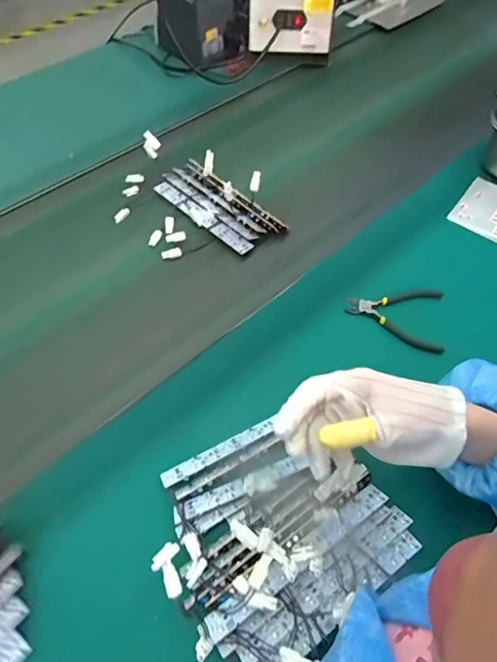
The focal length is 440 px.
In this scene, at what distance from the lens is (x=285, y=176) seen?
2.846 ft

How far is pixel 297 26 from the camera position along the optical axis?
839 millimetres

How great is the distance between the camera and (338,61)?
933mm

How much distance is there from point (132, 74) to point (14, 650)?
0.944m

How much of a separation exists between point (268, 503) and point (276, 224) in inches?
15.06

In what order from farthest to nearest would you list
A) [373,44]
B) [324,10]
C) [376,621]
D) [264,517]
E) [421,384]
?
1. [373,44]
2. [324,10]
3. [264,517]
4. [421,384]
5. [376,621]

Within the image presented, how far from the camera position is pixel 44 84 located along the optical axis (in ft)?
2.958

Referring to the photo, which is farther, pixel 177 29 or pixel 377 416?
pixel 177 29

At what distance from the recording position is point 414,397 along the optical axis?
339 mm

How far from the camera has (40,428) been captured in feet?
2.797

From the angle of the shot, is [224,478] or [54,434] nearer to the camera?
[224,478]

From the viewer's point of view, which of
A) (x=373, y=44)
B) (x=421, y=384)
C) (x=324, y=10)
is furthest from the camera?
(x=373, y=44)

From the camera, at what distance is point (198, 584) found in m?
0.397

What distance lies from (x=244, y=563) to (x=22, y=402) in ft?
2.035

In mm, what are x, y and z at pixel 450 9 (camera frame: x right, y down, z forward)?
(516, -821, 1135)

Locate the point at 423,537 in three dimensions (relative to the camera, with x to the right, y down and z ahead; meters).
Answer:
(0.166, 0.197, 0.422)

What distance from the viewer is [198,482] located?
444mm

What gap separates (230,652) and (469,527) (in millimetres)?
246

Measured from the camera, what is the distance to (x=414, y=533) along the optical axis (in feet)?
1.393

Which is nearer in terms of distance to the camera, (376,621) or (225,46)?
(376,621)

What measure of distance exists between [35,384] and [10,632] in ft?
1.805

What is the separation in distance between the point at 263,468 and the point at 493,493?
0.204 meters

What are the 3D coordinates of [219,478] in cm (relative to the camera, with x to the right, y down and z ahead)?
(-2.9, 14.8, 44.7)
